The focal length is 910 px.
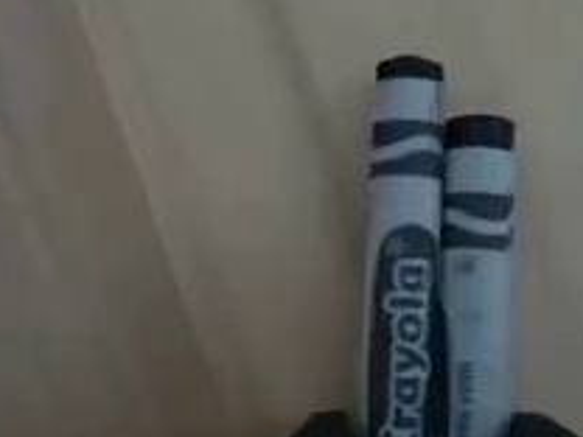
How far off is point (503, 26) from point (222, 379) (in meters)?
0.06

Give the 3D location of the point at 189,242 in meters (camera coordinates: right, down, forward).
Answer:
(-0.012, 0.003, 0.109)

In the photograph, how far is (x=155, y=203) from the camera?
0.11 m

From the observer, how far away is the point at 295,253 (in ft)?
0.36

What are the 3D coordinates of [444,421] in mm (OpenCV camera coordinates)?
(17, 23, 99)

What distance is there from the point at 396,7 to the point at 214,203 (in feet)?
0.11

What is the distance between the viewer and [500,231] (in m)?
0.10

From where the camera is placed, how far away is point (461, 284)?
101mm

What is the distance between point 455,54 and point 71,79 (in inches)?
1.82

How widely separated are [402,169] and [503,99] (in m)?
0.02

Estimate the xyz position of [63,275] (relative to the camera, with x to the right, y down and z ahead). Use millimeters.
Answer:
(-27, 7, 108)

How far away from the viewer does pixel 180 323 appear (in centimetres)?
10.8

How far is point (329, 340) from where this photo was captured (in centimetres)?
10.8

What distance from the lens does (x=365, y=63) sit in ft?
0.37

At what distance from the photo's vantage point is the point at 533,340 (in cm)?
10.9

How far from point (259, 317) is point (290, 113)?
0.081ft

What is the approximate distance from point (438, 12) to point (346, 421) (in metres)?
0.05

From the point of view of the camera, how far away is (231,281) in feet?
0.36
